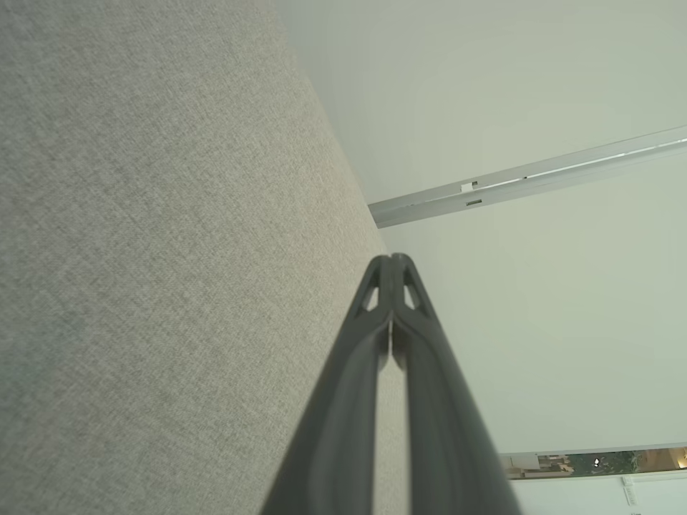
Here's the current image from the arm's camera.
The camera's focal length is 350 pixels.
> Looking at this photo, what's the depth of point (220, 181)?
About 0.206 metres from the camera.
> I need to know which is nearer the camera, point (132, 102) or point (542, 217).
Point (132, 102) is nearer.
> What's the distance to point (585, 398) from the camera position?
I'd say 0.862 metres.
> Check if point (86, 118) is closer to camera than point (215, 471).
Yes
> What is the Euclidean distance between point (86, 118) and point (220, 181)?
Roughly 0.069 metres in a straight line.
> distance camera point (225, 317)
It's roughly 0.195 metres from the lens.
